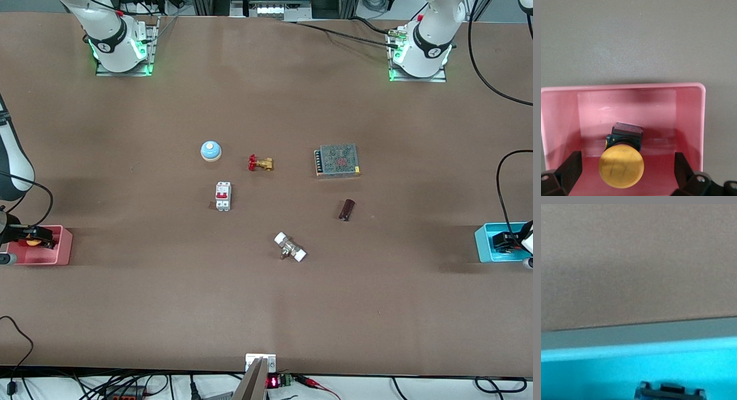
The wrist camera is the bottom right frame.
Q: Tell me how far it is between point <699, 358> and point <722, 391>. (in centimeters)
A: They're about 1.8 cm apart.
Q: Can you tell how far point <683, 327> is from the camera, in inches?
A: The depth is 5.9 in.
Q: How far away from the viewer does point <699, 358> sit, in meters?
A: I'd estimate 0.173 m.
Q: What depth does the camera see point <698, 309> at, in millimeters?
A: It's about 172 mm away.
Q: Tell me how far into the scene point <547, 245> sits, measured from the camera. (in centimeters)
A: Estimated at 17.8 cm.
